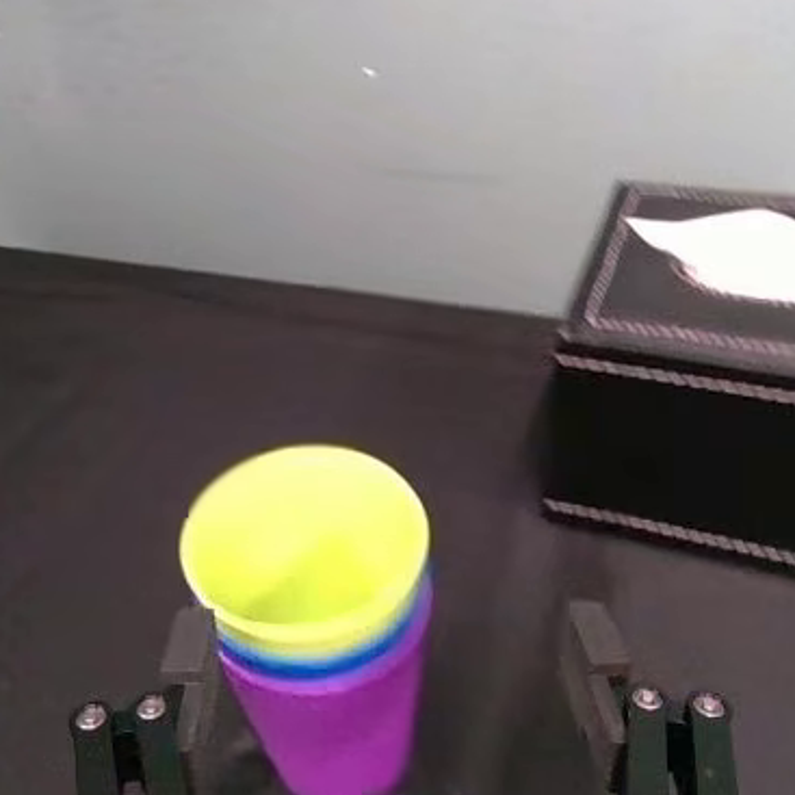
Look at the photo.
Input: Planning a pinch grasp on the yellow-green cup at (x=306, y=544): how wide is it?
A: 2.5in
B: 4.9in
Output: A
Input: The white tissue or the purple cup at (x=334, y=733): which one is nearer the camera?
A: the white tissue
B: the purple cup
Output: B
